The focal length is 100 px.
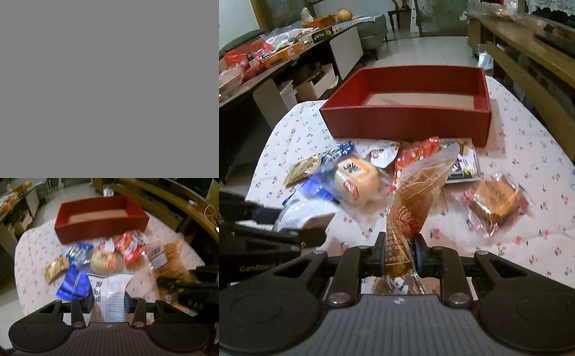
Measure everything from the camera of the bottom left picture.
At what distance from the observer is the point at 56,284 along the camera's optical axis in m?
0.224

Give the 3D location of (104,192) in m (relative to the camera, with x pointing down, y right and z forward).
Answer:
(-0.815, -0.061, 0.852)

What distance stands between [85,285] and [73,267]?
2.12 inches

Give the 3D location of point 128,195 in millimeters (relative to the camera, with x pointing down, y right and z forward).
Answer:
(-500, 125, 547)

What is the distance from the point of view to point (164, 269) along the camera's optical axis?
0.155m

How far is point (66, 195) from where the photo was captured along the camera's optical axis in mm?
1289

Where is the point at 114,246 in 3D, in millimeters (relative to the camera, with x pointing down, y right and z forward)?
(-64, 13, 269)

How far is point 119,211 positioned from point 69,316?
1.418 feet

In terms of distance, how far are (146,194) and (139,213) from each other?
30.8cm

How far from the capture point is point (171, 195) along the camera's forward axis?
1.136ft

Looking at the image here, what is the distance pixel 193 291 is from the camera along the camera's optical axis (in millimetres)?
86

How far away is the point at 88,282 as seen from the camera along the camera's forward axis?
0.720ft

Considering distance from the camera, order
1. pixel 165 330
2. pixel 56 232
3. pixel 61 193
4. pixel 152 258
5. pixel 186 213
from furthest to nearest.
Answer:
pixel 61 193 → pixel 186 213 → pixel 56 232 → pixel 152 258 → pixel 165 330

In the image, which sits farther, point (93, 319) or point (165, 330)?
point (93, 319)

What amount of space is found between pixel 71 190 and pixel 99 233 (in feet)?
6.483

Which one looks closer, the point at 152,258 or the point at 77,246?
the point at 152,258

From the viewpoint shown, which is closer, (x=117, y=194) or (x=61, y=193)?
(x=117, y=194)

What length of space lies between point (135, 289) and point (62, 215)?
1.110ft

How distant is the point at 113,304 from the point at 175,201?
474 millimetres

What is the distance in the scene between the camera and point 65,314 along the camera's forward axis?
0.190 metres

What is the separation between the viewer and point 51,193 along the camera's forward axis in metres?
1.532

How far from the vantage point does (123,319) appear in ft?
0.388

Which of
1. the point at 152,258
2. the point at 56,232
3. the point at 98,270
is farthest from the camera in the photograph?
the point at 56,232
